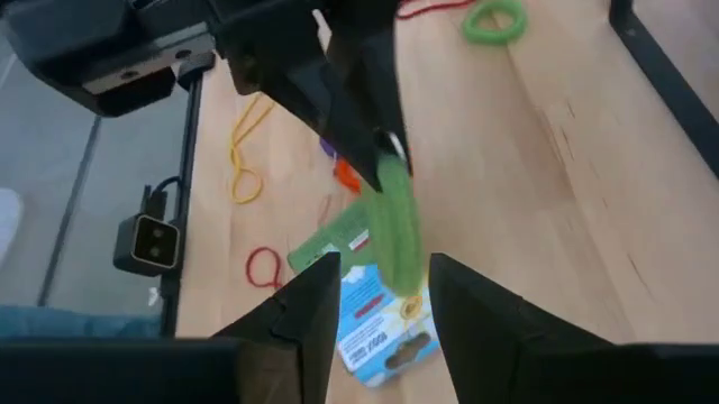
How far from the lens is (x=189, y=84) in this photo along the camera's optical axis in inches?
18.47

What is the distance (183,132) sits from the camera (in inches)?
16.96

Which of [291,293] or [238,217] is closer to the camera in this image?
[291,293]

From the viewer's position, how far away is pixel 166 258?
333 mm

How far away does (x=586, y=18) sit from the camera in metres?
0.277

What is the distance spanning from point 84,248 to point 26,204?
0.734 m

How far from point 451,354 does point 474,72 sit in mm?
266

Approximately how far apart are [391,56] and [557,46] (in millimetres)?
210

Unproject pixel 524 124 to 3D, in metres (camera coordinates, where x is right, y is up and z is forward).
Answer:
(0.123, 0.059, 0.265)

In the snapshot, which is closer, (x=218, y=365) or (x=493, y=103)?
(x=218, y=365)

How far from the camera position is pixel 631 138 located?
232mm

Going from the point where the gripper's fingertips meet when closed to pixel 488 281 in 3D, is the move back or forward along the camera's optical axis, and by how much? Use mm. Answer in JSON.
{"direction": "back", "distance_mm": 25}

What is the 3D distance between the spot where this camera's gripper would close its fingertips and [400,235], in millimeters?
28

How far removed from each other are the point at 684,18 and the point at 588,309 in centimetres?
21.3

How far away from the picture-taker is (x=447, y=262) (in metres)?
0.096

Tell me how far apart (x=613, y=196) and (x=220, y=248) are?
311mm

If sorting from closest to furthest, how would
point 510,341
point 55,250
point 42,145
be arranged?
point 510,341 → point 55,250 → point 42,145

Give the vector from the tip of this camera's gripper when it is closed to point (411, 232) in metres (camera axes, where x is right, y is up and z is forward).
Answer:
(0.010, 0.008, 0.026)

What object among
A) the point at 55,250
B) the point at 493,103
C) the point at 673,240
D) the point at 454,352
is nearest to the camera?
the point at 454,352

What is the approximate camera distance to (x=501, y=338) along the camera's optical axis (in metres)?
0.064

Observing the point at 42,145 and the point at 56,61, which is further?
the point at 42,145

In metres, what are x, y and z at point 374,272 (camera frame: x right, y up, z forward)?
(0.012, -0.044, 0.239)

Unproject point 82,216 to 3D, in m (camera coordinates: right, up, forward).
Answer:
(-1.315, -0.056, 1.732)

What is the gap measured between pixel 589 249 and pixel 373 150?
161 millimetres

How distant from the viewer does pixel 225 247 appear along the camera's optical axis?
0.336 metres

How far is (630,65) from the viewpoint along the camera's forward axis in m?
0.250

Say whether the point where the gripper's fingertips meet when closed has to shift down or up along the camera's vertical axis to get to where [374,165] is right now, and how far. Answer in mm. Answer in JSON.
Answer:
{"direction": "up", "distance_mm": 34}
